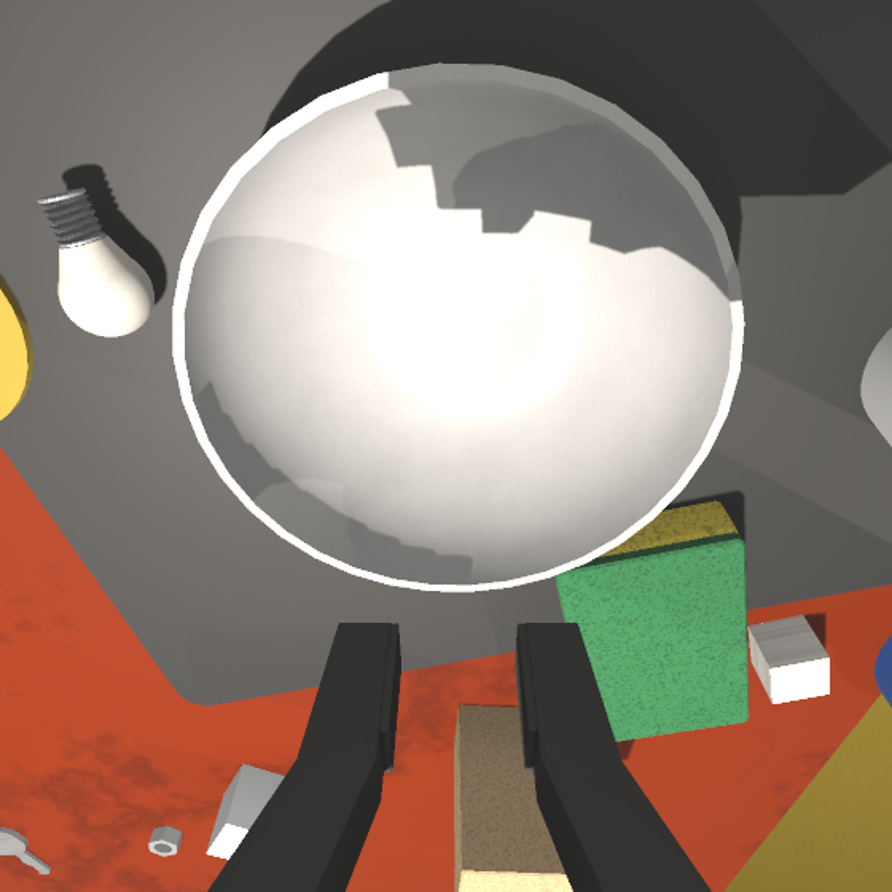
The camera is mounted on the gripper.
the sponge at [666, 623] distance from fingertips: 185 mm.
forward distance from the gripper tips along the approach axis to the bowl at [457, 327]: 138 mm.
pixel [182, 567] left/right of gripper: Left.
the cube at [789, 660] fingertip range: 238 mm.
